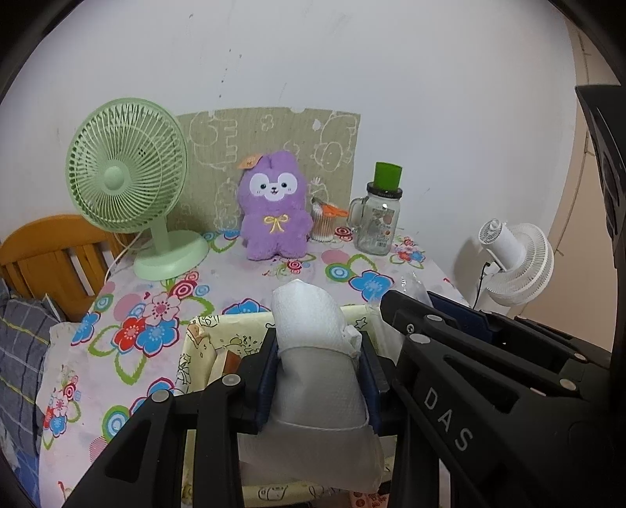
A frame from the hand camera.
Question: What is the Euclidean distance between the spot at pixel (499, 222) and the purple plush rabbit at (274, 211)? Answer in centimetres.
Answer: 60.8

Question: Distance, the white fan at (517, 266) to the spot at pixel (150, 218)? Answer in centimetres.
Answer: 89.9

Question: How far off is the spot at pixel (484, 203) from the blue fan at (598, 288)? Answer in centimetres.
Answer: Not in view.

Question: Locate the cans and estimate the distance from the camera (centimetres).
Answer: Cans not visible.

